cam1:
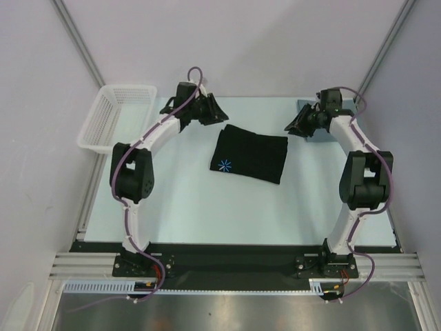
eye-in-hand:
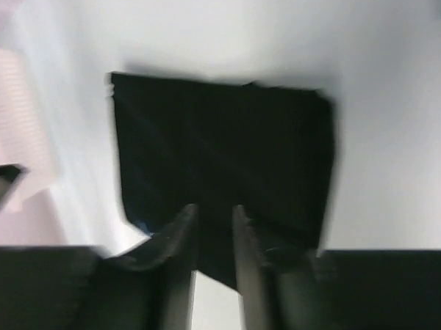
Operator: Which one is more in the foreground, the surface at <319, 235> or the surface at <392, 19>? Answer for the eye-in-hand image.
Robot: Between the surface at <392, 19> and the surface at <319, 235>, the nearer to the camera turns out to be the surface at <392, 19>.
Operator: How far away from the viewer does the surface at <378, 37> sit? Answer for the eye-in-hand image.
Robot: From where the picture was taken, the surface at <378, 37> is about 7.3 inches away.
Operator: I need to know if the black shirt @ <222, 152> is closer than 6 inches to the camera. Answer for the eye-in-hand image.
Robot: No
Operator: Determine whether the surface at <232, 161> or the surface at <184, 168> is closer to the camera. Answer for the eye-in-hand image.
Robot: The surface at <232, 161> and the surface at <184, 168> differ in depth, and the closer of them is the surface at <232, 161>.
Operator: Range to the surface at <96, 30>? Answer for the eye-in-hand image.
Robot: Measured from the camera, the surface at <96, 30> is 14.5 inches away.
